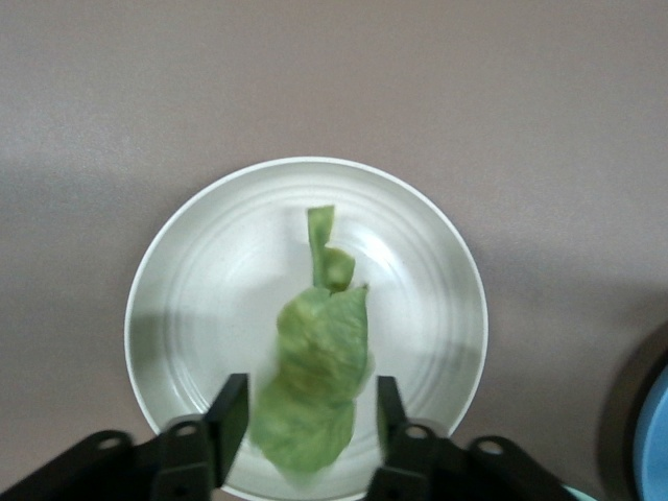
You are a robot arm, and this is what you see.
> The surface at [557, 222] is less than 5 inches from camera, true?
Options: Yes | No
No
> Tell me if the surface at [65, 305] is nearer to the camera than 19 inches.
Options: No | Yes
Yes
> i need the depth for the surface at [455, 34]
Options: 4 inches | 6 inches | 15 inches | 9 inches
9 inches
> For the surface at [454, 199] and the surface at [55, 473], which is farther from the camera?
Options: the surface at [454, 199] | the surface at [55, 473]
the surface at [454, 199]
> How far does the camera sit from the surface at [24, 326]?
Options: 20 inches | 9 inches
9 inches
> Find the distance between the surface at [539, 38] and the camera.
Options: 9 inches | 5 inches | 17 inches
9 inches
